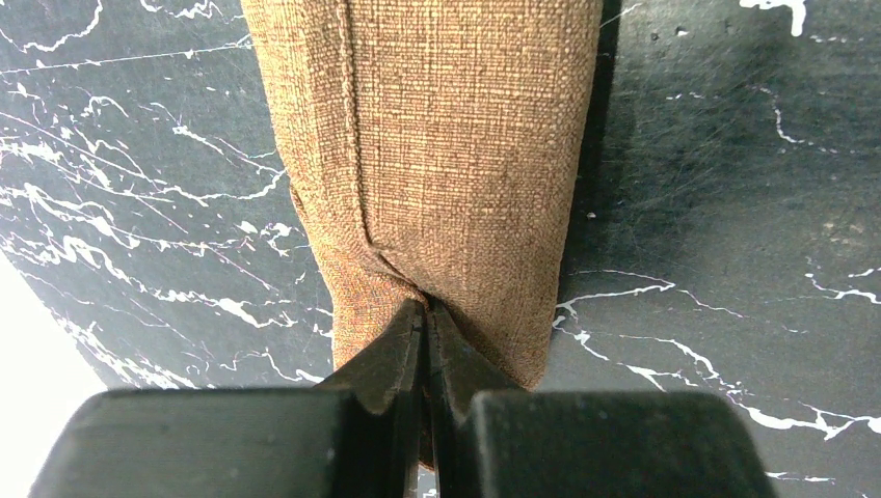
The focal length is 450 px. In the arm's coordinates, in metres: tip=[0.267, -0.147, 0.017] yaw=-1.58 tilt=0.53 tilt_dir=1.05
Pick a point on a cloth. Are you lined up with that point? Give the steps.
Cloth: pixel (429, 90)
Going straight down, the gripper lands at: (436, 292)
Gap right in the picture ≈ 0.009 m
Gap up in the picture ≈ 0.075 m
Picture right, in the arm's axes = (cos(yaw), sin(yaw)) = (cos(-1.58), sin(-1.58)) = (-0.009, -1.000)
Picture up, in the arm's axes = (-sin(yaw), cos(yaw)) = (1.000, -0.009)
Move = gap right × picture right + gap up × picture up = 0.009 × (-0.009, -1.000) + 0.075 × (1.000, -0.009) = (0.075, -0.010) m
New position = tip + move = (0.267, -0.147) + (0.075, -0.010) = (0.342, -0.157) m
Distance to move = √(0.075² + (-0.010)²) = 0.076 m
Lined up (within 0.02 m)? 0.076 ≥ 0.02, so no
